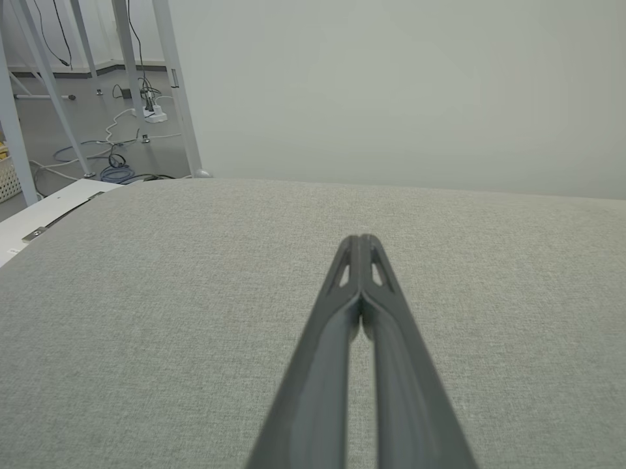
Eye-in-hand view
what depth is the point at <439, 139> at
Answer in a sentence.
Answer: The range from the camera to the point at <439, 139> is 61.9 cm.
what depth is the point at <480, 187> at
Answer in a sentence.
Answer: The range from the camera to the point at <480, 187> is 66.6 cm.
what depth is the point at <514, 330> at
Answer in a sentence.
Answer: The range from the camera to the point at <514, 330> is 23.8 cm.
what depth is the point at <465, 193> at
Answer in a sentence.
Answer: The range from the camera to the point at <465, 193> is 44.0 cm.
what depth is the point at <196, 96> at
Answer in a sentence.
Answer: The range from the camera to the point at <196, 96> is 64.7 cm.
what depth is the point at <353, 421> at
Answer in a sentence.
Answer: The range from the camera to the point at <353, 421> is 19.6 cm.
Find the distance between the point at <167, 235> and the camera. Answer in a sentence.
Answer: The distance from the camera to the point at <167, 235> is 35.8 cm.
